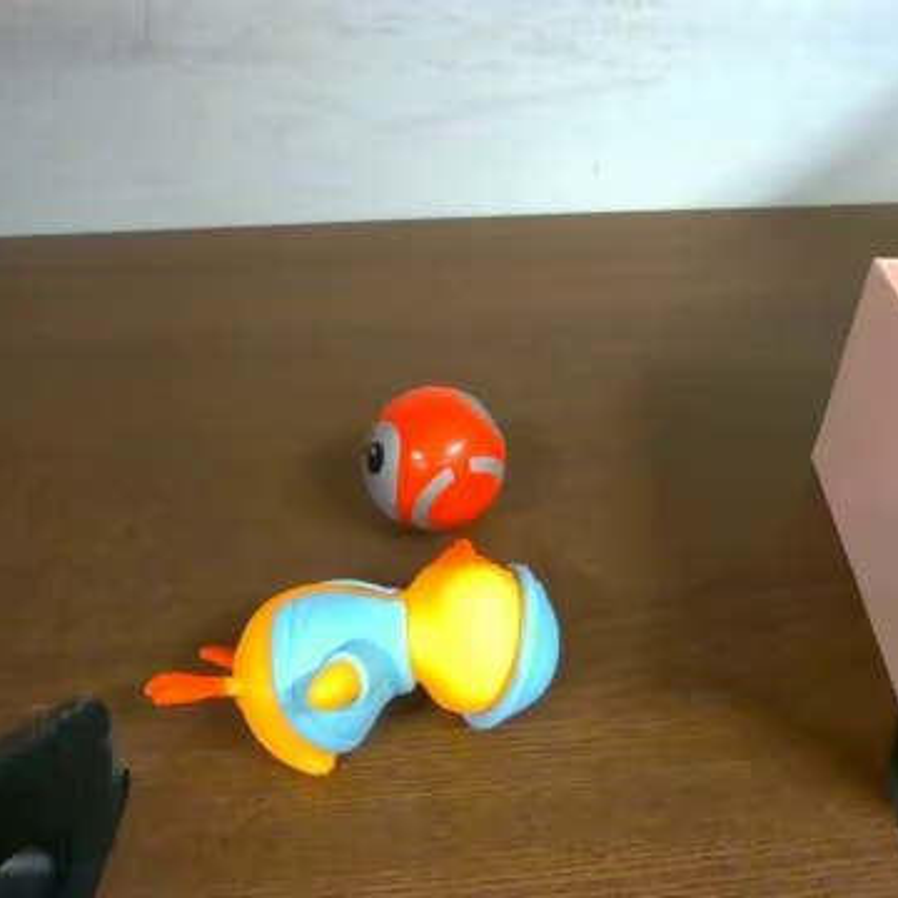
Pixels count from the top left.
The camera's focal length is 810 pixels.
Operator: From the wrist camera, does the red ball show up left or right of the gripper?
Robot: Left
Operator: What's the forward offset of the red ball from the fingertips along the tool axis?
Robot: Approximately 21.0 cm
